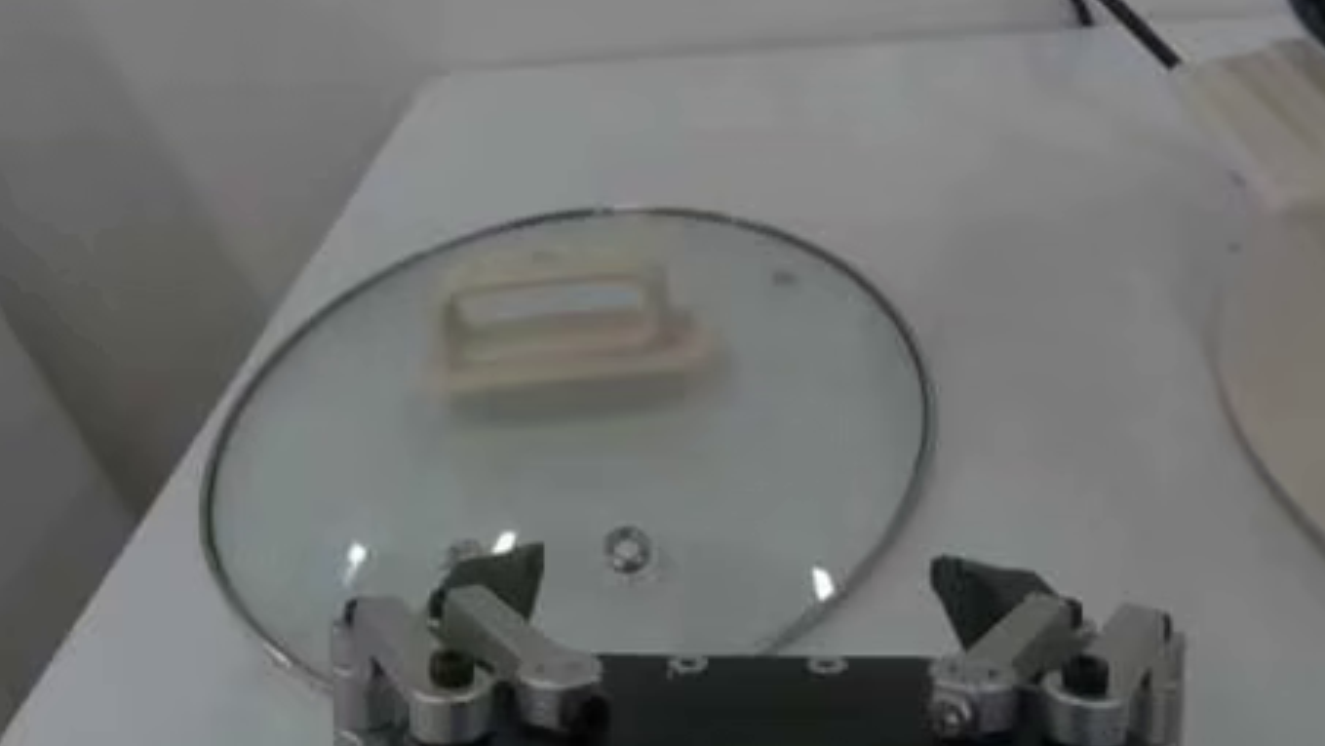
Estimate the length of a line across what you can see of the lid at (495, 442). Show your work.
Physical size: about 27.5 cm
Opposite edges: (213, 461), (931, 413)
Apparent size = sqrt((931 - 213)^2 + (461 - 413)^2) = 720 px
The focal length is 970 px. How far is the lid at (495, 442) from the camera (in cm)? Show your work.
Distance from the camera = focal length * physical size / apparent size = 970 * 27.5 / 720 = 37.0 cm
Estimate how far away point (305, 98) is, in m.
0.677
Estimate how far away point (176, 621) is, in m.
0.320
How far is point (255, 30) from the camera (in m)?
0.645
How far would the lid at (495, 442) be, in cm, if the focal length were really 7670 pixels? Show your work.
Distance from the camera = focal length * physical size / apparent size = 7670 * 27.5 / 720 = 293.0 cm
